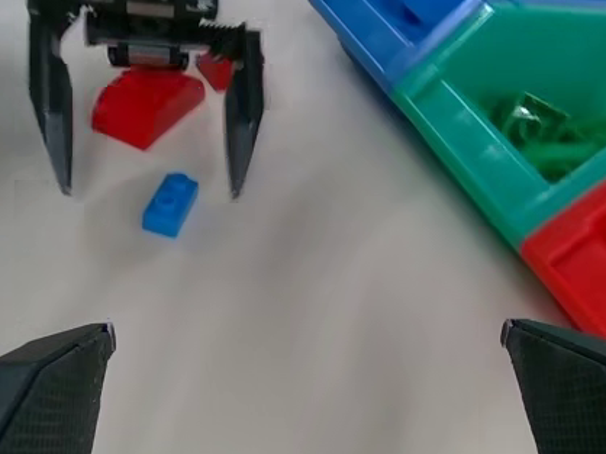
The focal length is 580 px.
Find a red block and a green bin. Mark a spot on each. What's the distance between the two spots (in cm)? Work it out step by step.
Red block: pixel (145, 100), depth ≈ 28.0 cm
Green bin: pixel (448, 93), depth ≈ 28.6 cm
Offset across the image ≈ 15.1 cm
Depth offset = 28.6 − 28.0 = 0.6 cm
Distance = √(offset across the image² + depth offset²) = √(15.1² + 0.6²) = 15.1 cm
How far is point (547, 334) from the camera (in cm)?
8.9
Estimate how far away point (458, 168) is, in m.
0.274
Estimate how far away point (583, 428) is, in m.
0.077
